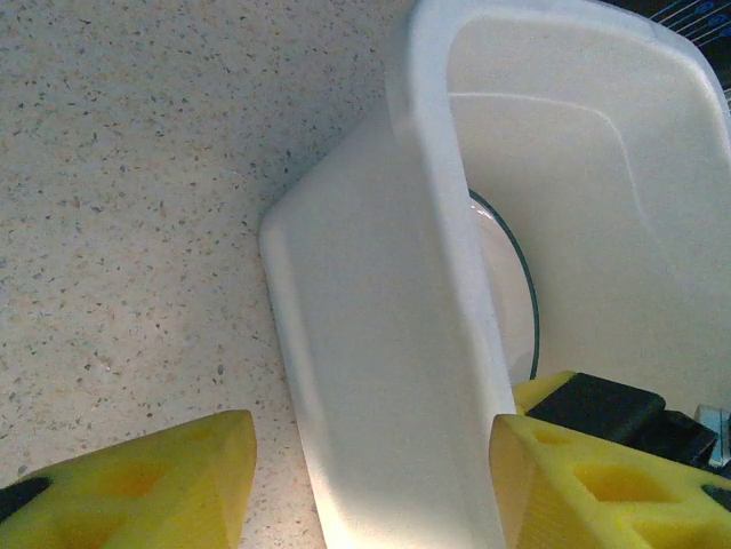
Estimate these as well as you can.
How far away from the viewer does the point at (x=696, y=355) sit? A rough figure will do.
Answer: I'd say 0.26 m.
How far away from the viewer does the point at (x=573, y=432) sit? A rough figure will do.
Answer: I'd say 0.08 m.
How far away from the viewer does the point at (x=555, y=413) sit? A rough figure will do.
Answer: I'd say 0.19 m.
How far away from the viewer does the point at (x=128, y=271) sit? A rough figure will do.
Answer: I'd say 0.23 m.
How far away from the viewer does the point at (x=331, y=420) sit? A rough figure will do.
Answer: I'd say 0.22 m.
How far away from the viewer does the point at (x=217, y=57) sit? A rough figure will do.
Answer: I'd say 0.27 m.
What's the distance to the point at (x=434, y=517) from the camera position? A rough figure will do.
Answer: Roughly 0.15 m from the viewpoint.
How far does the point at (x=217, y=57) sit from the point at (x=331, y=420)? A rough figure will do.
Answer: Best guess: 0.22 m.
